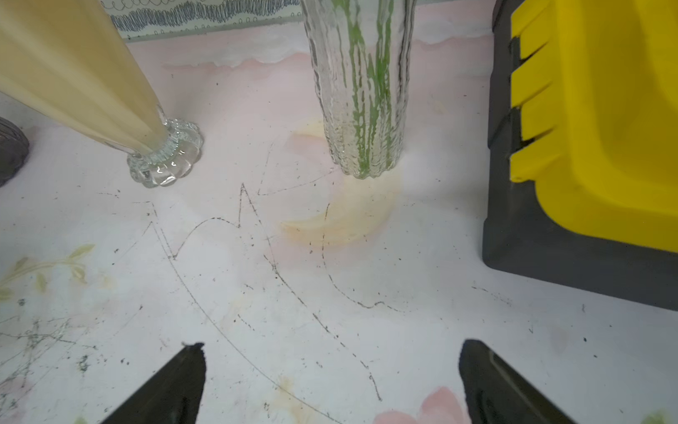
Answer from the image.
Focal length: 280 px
- pixel <199, 140> z-depth (centimetres): 34.0
- closer to viewer pixel <425, 390> vs pixel <167, 305>: pixel <425, 390>
- straight-line distance pixel <637, 394> to pixel <439, 301> (centimetres): 13.8
- more distant of pixel <499, 400> / pixel <213, 2>: pixel <213, 2>
- direct distance pixel <213, 2>–pixel <425, 390> (centimetres): 55.6
